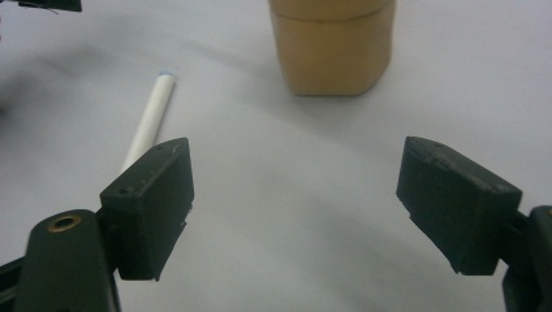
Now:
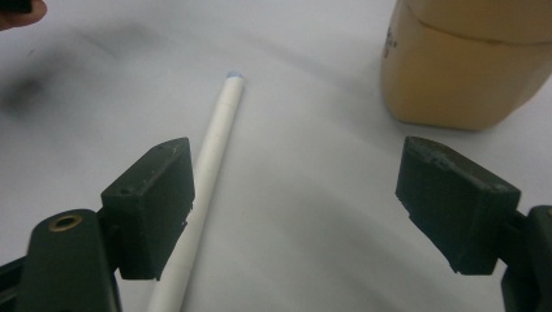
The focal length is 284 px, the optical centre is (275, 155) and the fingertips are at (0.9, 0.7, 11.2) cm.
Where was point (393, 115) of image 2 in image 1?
[292, 90]
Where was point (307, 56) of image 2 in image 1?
[226, 51]
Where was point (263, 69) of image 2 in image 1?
[190, 66]
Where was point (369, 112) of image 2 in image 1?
[274, 91]
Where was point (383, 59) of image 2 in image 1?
[276, 46]
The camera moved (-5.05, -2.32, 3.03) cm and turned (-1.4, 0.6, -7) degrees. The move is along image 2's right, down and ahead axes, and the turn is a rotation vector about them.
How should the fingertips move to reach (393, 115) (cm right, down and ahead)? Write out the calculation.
Match in image 1: (292, 90)
Lens distortion: small
With the camera's turn undone = (292, 90) rotated by (1.4, -0.6, 7) degrees = (297, 85)
Parallax in x = 297 − 393 = -96 px
Pixels from centre = 297 − 275 = 22 px
Depth = (focal length × move right − pixels from centre × move ahead) / parallax = (284 × (-5.05) − 22 × 3.03) / (-96) = (-1434.2 − 66.66) / (-96) = -1500.86 / (-96) = 15.6 cm
Right of the camera = (x − centre x) × depth / focal length = (393 − 275) × 15.6 / 284 = 6.5 cm
Down from the camera = (y − centre y) × depth / focal length = (115 − 155) × 15.6 / 284 = -2.2 cm
Offset = (right, down, depth) − fingertips = (6.5, -2.2, 15.6) − (0.9, 0.7, 11.2) = (5.6, -2.9, 4.4) cm
If I closed now, would that point be between the fingertips? no
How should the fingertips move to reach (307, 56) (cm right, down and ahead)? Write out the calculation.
Match in image 1: (226, 51)
Lens distortion: small
With the camera's turn undone = (226, 51) rotated by (1.4, -0.6, 7) degrees = (236, 37)
Parallax in x = 236 − 307 = -71 px
Pixels from centre = 236 − 275 = -39 px
Depth = (focal length × move right − pixels from centre × move ahead) / parallax = (284 × (-5.05) − (-39) × 3.03) / (-71) = (-1434.2 − (-118.17)) / (-71) = -1316.03 / (-71) = 18.5 cm
Right of the camera = (x − centre x) × depth / focal length = (307 − 275) × 18.5 / 284 = 2.1 cm
Down from the camera = (y − centre y) × depth / focal length = (56 − 155) × 18.5 / 284 = -6.4 cm
Offset = (right, down, depth) − fingertips = (2.1, -6.4, 18.5) − (0.9, 0.7, 11.2) = (1.2, -7.1, 7.3) cm
If I closed now, would that point be between the fingertips? no
